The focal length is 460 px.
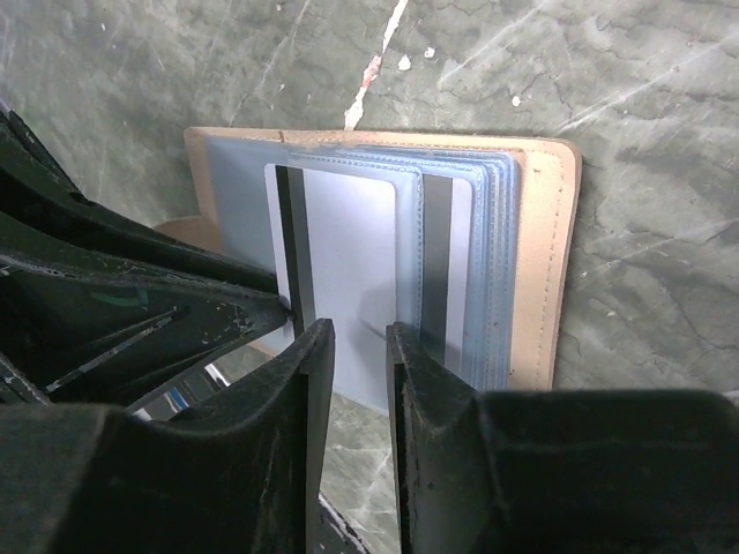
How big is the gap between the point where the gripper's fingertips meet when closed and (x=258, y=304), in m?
0.045

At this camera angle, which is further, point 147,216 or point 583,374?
point 147,216

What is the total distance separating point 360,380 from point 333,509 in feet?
0.333

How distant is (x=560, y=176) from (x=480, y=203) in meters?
0.021

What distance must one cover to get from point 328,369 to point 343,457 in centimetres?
10.2

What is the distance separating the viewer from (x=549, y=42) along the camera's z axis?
108mm

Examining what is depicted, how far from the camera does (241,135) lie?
0.585 feet

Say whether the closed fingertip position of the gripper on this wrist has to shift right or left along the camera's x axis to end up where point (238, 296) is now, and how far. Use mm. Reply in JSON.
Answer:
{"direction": "left", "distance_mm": 47}

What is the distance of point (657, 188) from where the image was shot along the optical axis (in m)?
0.104

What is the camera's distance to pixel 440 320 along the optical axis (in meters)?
0.141

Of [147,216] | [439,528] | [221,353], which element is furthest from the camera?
[147,216]

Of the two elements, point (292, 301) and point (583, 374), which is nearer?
point (583, 374)

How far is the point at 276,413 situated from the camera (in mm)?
74

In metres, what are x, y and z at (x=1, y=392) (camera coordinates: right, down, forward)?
(-0.114, 0.036, 0.137)

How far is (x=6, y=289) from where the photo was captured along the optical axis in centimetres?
13.5

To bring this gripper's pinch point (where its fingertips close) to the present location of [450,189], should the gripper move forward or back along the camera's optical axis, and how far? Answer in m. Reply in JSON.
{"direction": "back", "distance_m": 0.024}

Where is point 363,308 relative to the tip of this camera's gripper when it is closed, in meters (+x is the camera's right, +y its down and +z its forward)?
(-0.002, -0.005, 0.010)

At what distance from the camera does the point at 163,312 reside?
0.503ft

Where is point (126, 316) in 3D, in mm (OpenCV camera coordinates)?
(-83, 14, 150)

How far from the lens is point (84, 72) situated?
24.2 centimetres

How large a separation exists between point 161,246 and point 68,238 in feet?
0.098

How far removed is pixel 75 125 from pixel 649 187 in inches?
11.90

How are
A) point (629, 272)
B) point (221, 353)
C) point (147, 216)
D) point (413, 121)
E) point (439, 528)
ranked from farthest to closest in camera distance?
point (147, 216), point (221, 353), point (413, 121), point (629, 272), point (439, 528)

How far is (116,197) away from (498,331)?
0.792 ft

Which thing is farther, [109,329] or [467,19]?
[109,329]

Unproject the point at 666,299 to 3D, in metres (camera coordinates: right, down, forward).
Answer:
(0.071, 0.006, 0.110)

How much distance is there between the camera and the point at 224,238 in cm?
20.1
